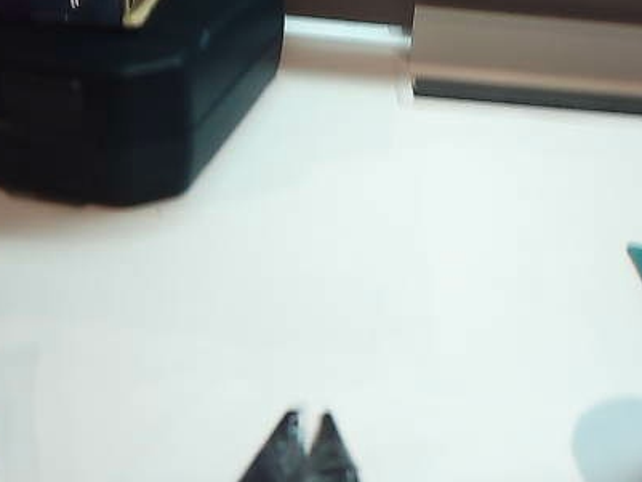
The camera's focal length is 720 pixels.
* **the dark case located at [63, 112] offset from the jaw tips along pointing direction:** 30 centimeters.
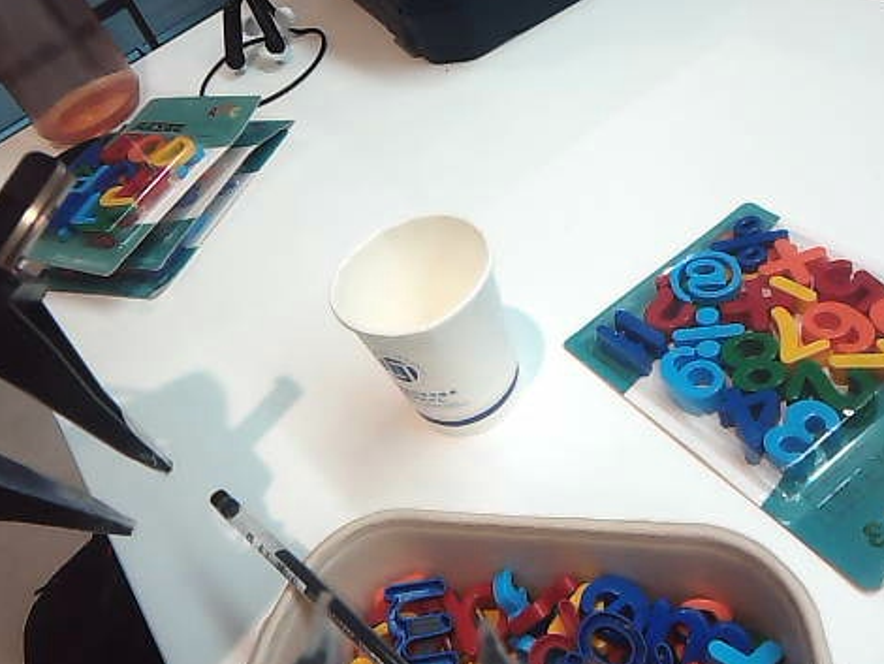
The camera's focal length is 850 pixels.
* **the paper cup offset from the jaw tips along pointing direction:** 29 centimeters.
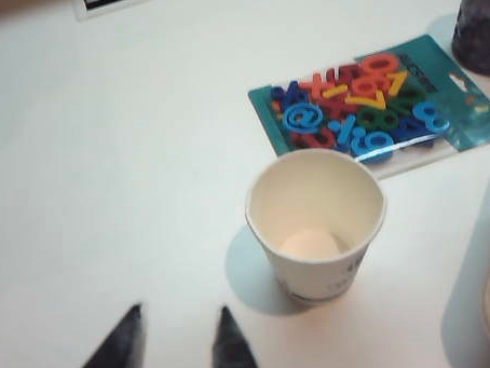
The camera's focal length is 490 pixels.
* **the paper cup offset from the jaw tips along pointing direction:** 19 centimeters.
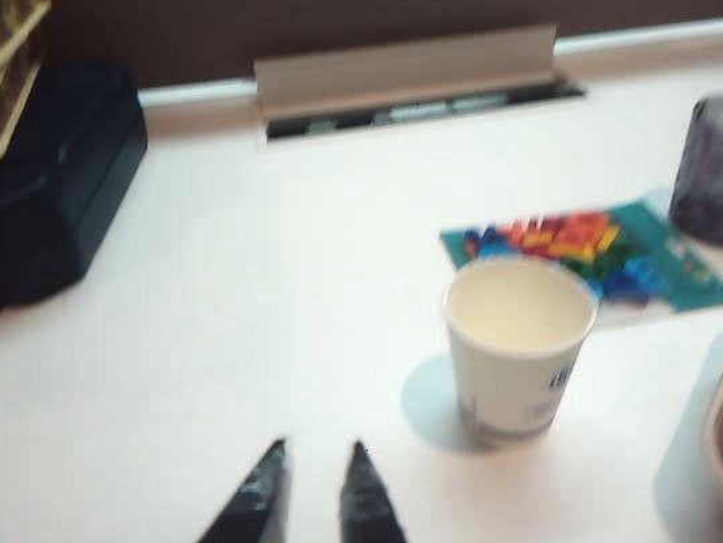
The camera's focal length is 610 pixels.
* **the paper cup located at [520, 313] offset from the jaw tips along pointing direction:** 22 centimeters.
